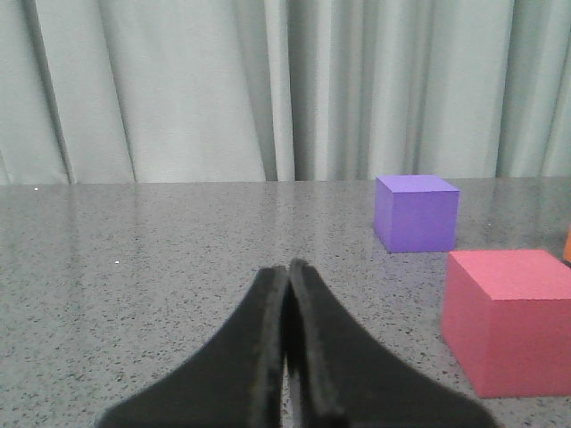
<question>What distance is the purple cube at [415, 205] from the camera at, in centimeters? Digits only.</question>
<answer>39.8</answer>
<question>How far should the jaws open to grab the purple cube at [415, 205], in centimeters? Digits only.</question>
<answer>7.9</answer>
